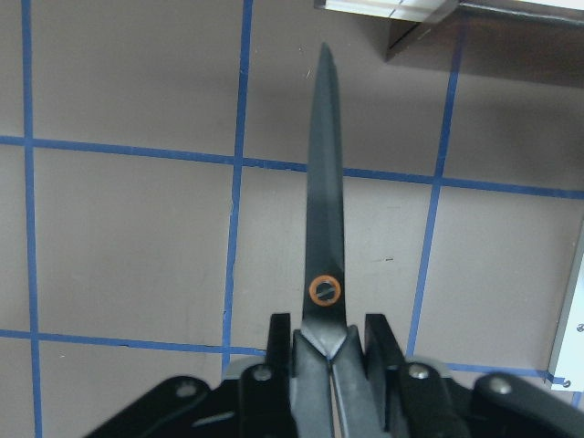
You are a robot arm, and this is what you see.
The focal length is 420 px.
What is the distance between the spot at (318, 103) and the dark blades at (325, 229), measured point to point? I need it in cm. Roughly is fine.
5 centimeters
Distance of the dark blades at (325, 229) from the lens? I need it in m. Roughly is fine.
0.15 meters
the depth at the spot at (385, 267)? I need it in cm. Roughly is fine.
52 centimeters
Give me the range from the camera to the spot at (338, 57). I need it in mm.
479 millimeters
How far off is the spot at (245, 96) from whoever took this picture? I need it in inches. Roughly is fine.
19 inches
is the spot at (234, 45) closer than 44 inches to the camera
Yes
